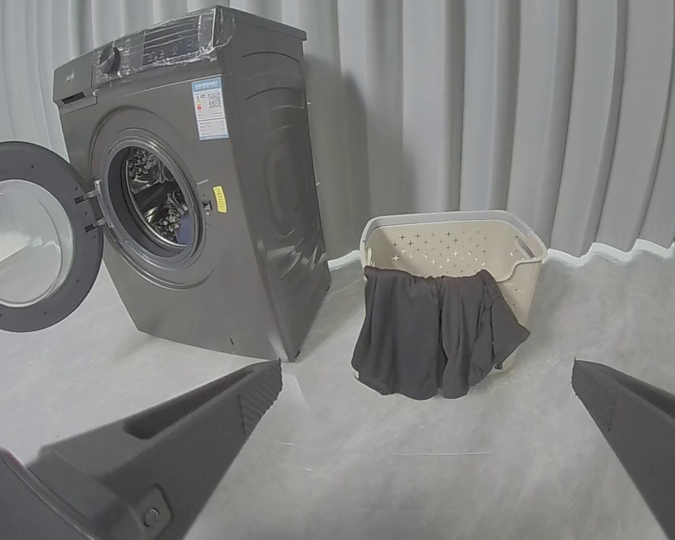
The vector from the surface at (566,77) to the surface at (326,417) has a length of 1220 mm.
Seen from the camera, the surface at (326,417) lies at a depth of 734 mm.
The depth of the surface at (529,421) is 593 mm.
